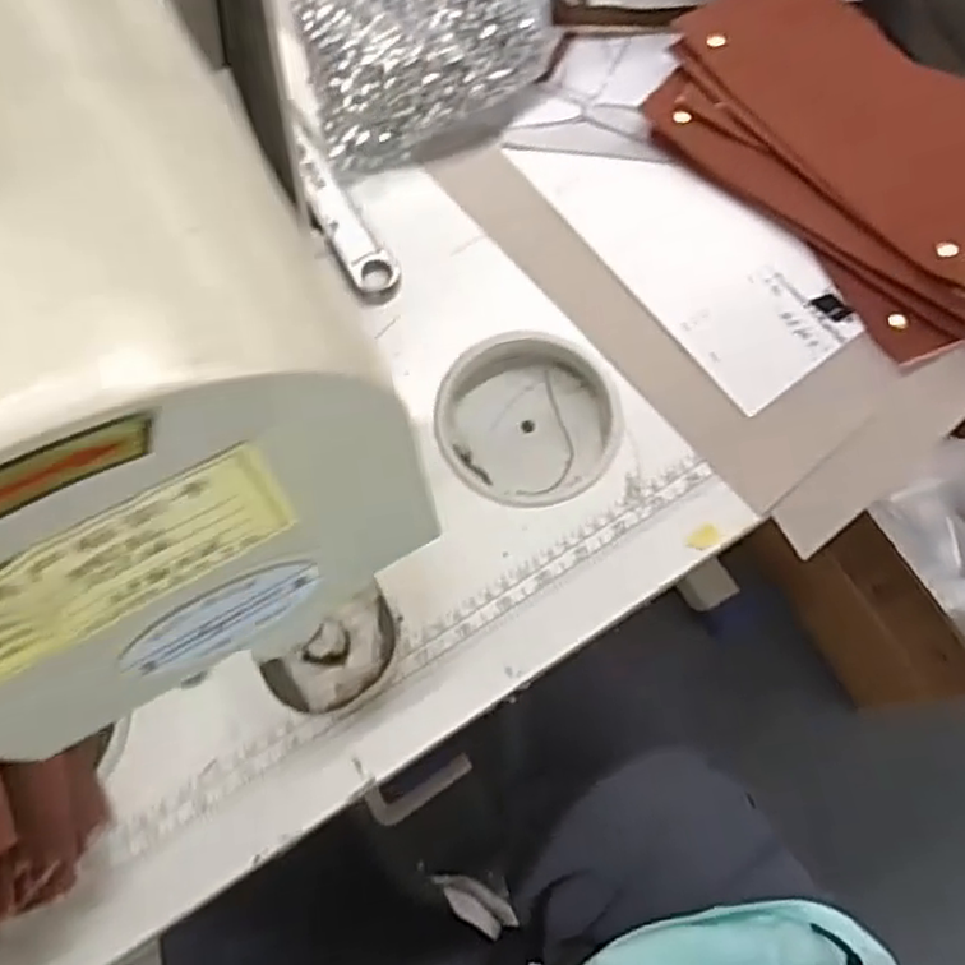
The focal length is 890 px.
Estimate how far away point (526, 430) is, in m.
0.522
